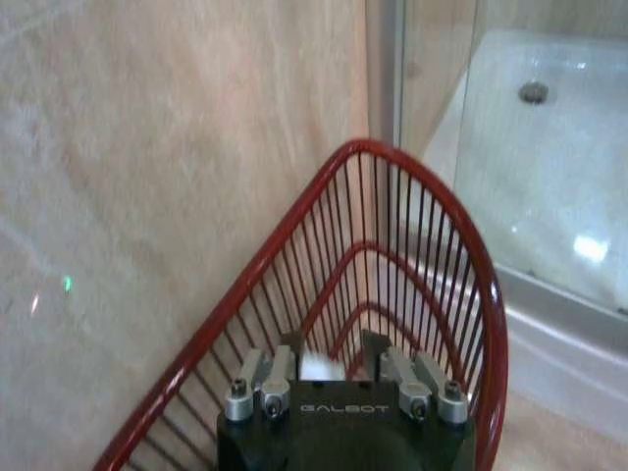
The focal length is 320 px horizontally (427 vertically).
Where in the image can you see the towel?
[320,367]

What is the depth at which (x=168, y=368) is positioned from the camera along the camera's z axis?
28.2 centimetres

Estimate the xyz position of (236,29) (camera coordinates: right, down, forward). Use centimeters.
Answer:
(-6.4, -12.6, 25.4)

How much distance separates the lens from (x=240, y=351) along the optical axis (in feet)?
1.123

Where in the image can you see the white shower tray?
[559, 147]

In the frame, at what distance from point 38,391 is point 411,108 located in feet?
1.518

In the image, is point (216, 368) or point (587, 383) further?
point (587, 383)

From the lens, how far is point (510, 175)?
0.464 m

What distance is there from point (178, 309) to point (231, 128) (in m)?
0.126

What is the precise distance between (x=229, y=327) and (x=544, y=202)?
43.9 cm

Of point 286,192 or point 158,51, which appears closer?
point 158,51

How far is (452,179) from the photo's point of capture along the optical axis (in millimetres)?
502

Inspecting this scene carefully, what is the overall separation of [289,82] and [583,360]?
0.522m

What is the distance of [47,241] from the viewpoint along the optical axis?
18.6 cm

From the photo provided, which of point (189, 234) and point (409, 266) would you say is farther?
point (409, 266)

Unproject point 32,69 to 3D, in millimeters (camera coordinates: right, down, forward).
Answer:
(-145, -66, 163)

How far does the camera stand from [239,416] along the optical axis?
12.2 centimetres

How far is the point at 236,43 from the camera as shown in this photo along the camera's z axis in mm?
258

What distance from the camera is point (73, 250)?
0.198m
